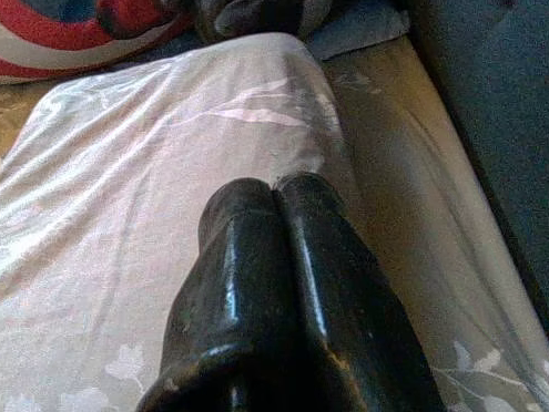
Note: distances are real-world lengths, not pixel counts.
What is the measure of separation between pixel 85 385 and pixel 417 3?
1.912 ft

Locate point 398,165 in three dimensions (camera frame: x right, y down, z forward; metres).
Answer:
(0.139, -0.046, 0.501)

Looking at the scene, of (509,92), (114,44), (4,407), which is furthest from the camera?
(114,44)

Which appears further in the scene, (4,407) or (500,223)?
(500,223)

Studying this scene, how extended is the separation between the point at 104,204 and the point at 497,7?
376mm

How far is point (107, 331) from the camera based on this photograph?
29.2 centimetres

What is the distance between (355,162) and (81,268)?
312 mm

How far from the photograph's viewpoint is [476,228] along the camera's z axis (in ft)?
1.47

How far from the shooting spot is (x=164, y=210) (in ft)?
1.15

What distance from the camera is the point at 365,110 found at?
0.56 metres

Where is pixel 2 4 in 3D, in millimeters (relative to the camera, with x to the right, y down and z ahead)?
(-365, -270, 563)

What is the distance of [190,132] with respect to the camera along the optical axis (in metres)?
0.41

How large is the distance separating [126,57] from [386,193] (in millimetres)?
451

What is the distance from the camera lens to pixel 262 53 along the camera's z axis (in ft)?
1.49

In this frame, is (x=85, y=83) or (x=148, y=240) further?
(x=85, y=83)

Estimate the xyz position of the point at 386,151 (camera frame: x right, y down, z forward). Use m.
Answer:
(0.129, -0.064, 0.516)

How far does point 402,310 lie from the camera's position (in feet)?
0.22

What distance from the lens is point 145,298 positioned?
0.30 meters

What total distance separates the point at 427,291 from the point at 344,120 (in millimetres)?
235

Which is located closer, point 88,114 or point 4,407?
point 4,407

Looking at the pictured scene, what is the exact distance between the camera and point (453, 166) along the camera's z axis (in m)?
0.49

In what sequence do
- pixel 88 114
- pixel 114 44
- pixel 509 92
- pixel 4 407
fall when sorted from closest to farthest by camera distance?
1. pixel 4 407
2. pixel 509 92
3. pixel 88 114
4. pixel 114 44

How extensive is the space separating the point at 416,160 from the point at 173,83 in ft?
0.93
